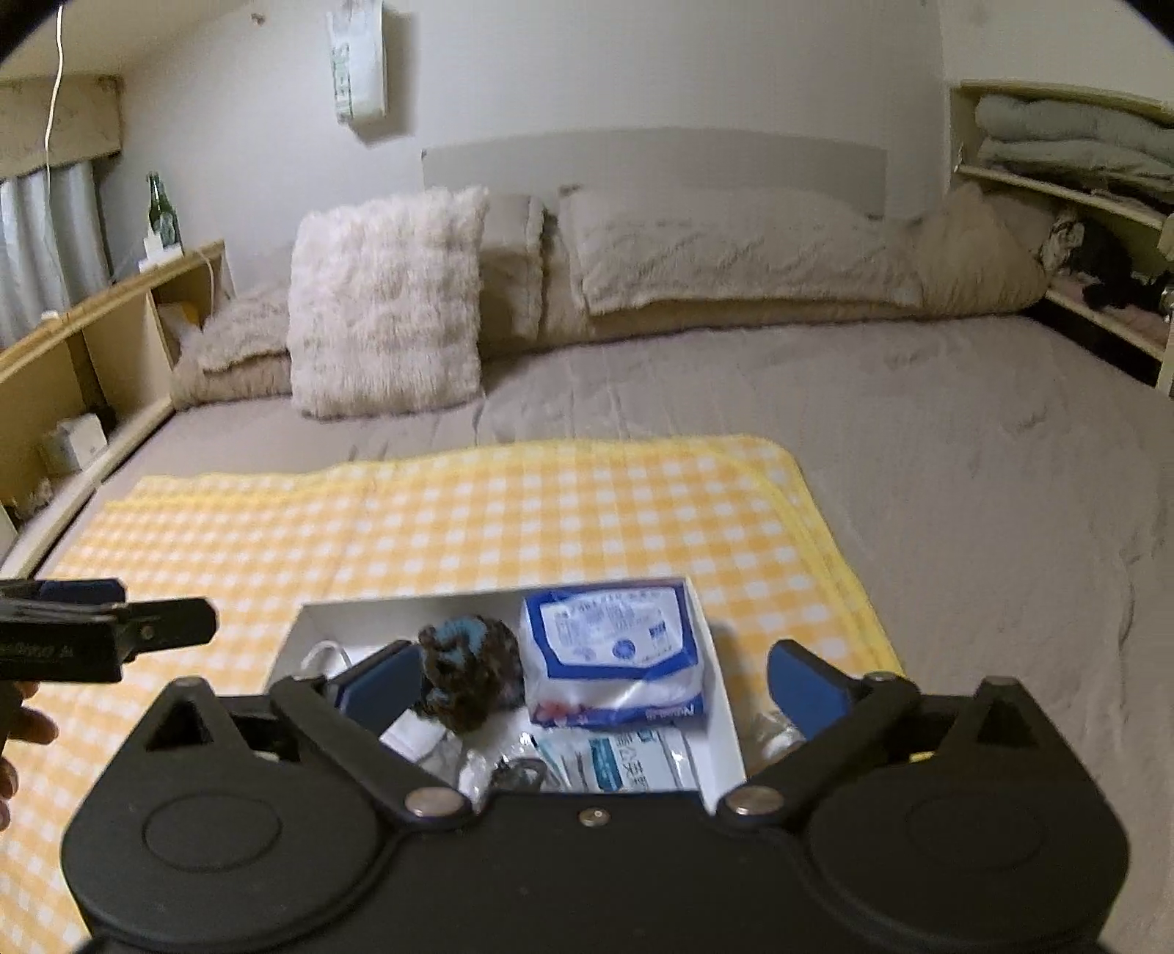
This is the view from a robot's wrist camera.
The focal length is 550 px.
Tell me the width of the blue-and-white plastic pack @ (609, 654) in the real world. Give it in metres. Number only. 0.113
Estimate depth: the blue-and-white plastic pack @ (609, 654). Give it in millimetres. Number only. 342
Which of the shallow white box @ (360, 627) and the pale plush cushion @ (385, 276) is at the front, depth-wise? shallow white box
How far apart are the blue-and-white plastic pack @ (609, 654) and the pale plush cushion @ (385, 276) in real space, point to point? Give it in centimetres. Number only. 68.0
